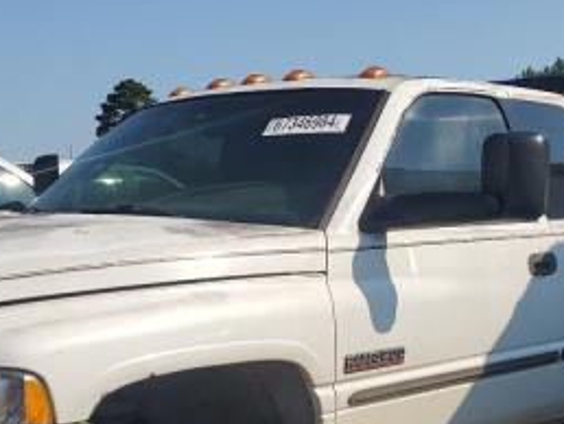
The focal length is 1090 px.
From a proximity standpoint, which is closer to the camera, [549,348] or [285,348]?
[285,348]

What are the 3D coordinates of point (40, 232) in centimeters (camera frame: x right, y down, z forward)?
(-76, 7, 340)

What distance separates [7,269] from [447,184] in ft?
6.21

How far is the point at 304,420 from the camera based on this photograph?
3437 millimetres

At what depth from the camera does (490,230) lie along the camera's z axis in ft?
13.7

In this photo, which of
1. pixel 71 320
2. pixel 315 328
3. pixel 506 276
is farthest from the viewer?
pixel 506 276

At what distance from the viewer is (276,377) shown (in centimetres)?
340

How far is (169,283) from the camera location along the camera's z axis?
310 cm

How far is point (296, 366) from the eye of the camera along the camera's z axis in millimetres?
3365

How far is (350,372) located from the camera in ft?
11.6

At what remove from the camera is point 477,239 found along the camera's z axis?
4091 millimetres

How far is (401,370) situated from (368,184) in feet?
2.12

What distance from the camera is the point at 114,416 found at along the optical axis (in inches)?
126

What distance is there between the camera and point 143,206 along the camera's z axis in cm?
403

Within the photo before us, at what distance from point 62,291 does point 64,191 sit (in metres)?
1.57

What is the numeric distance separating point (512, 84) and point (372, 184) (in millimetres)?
1701

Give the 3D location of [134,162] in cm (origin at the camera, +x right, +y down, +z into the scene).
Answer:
(-59, -19, 434)

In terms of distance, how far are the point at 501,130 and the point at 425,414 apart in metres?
1.34

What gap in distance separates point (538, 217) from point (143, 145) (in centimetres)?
158

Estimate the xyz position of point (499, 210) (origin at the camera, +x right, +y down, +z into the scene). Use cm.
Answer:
(77, 0, 391)

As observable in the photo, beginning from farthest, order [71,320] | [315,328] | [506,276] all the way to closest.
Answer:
[506,276] → [315,328] → [71,320]

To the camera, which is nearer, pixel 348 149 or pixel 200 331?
pixel 200 331
